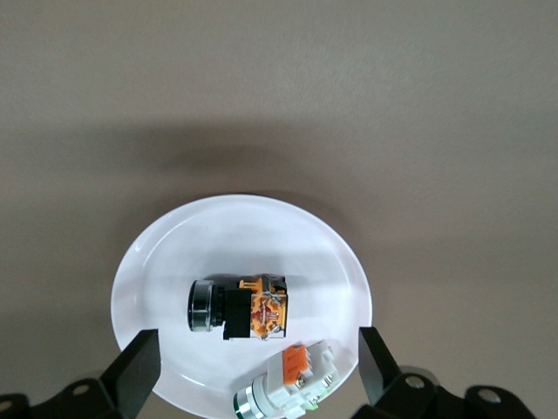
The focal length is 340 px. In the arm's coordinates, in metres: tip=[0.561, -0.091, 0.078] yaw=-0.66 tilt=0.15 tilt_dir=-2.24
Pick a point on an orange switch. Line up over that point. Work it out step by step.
Orange switch: pixel (240, 307)
Where the gripper would land: (264, 262)
Error right in the image ~ -0.016 m
Error up in the image ~ -0.021 m
Image right, in the arm's axes = (cos(yaw), sin(yaw)) = (cos(-0.66), sin(-0.66)) = (0.790, -0.613)
Image up, in the arm's axes = (-sin(yaw), cos(yaw)) = (0.613, 0.790)
Move = error right * image right + error up * image up = -0.016 * (0.790, -0.613) + (-0.021) * (0.613, 0.790) = (-0.026, -0.007) m
Goal = tip + move = (0.561, -0.091) + (-0.026, -0.007) = (0.535, -0.098) m
Length of the move = sqrt((-0.026)**2 + (-0.007)**2) = 0.027 m
Lined up to begin with (within 0.02 m)? 0.027 >= 0.02, so no
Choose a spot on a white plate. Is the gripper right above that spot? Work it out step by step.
White plate: pixel (166, 253)
Where the gripper would land: (264, 262)
Error right in the image ~ -0.069 m
Error up in the image ~ 0.009 m
Image right, in the arm's axes = (cos(yaw), sin(yaw)) = (cos(-0.66), sin(-0.66)) = (0.790, -0.613)
Image up, in the arm's axes = (-sin(yaw), cos(yaw)) = (0.613, 0.790)
Move = error right * image right + error up * image up = -0.069 * (0.790, -0.613) + 0.009 * (0.613, 0.790) = (-0.049, 0.049) m
Goal = tip + move = (0.561, -0.091) + (-0.049, 0.049) = (0.512, -0.042) m
Length of the move = sqrt((-0.049)**2 + 0.049**2) = 0.069 m
Lined up (within 0.02 m)? 0.069 >= 0.02, so no
